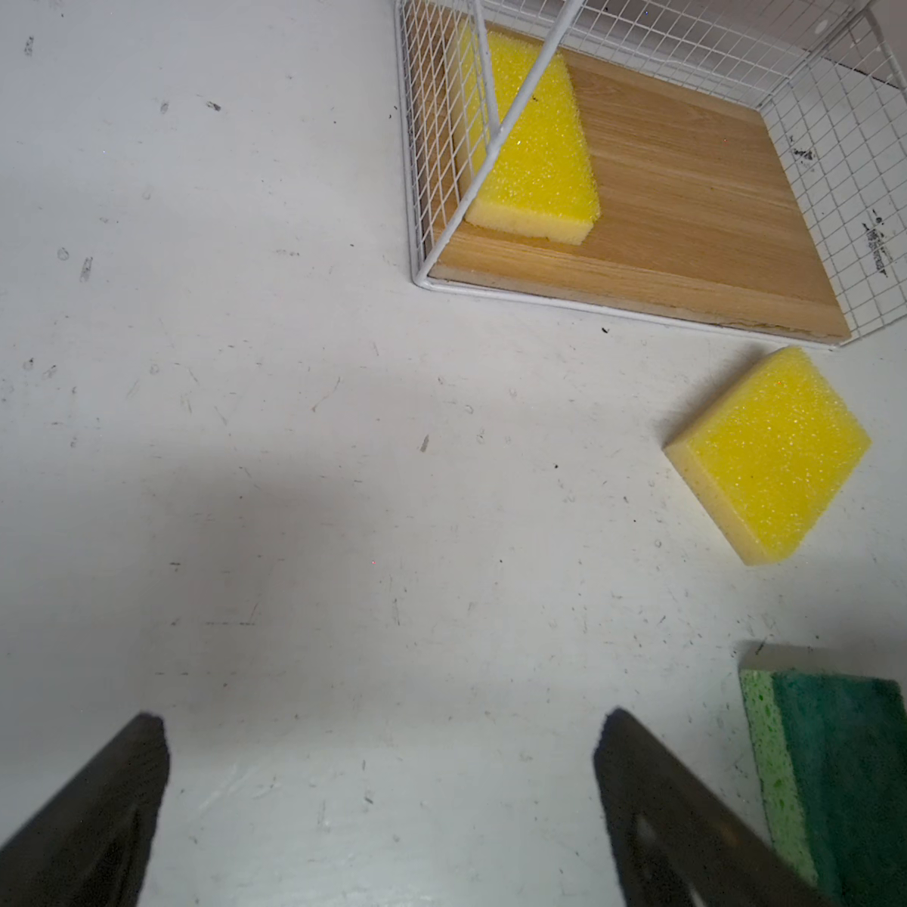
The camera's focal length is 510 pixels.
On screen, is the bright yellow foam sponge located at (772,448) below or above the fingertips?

Above

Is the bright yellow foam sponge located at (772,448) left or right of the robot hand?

Right

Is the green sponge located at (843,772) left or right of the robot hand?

Right

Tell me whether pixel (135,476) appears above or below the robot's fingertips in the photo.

Above

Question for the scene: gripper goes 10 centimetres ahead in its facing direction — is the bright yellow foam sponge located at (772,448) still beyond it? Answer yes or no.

Yes

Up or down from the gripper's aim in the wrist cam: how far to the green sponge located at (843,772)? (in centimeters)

12.3 centimetres down

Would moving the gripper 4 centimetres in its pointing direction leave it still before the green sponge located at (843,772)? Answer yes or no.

Yes

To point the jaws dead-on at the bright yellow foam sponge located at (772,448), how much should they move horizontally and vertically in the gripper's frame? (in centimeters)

20.8 centimetres right, 3.4 centimetres down

